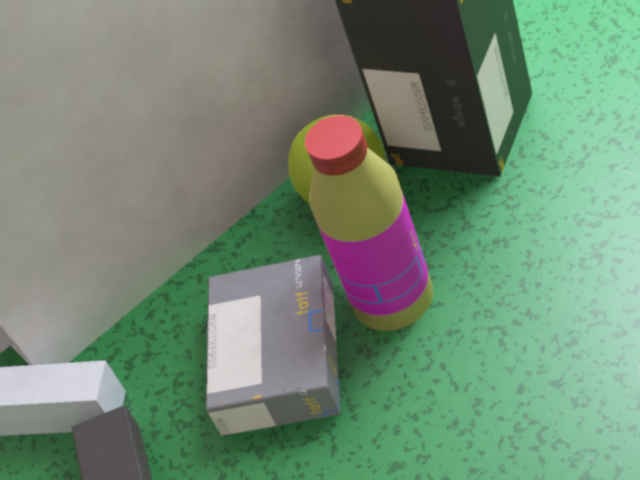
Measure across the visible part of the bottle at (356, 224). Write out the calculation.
Physical size ≈ 4.7 cm
Edges: (322, 236), (406, 208)
Apparent size = √((406 − 322)² + (236 − 208)²) = 89 px
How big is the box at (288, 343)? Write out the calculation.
Physical size ≈ 7.2 cm
Edges: (207, 348), (335, 341)
Apparent size = √((335 − 207)² + (348 − 341)²) = 128 px
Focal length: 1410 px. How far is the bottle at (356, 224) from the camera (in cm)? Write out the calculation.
Distance = focal length × physical size / apparent size = 1410 × 4.7 / 89 = 74.5 cm
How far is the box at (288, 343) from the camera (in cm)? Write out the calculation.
Distance = focal length × physical size / apparent size = 1410 × 7.2 / 128 = 79.3 cm
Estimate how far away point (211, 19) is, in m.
0.798
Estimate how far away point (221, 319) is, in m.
0.808
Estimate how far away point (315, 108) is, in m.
0.890
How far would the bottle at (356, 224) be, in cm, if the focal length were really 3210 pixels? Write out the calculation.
Distance = focal length × physical size / apparent size = 3210 × 4.7 / 89 = 169.5 cm
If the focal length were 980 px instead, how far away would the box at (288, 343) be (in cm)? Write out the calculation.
Distance = focal length × physical size / apparent size = 980 × 7.2 / 128 = 55.1 cm
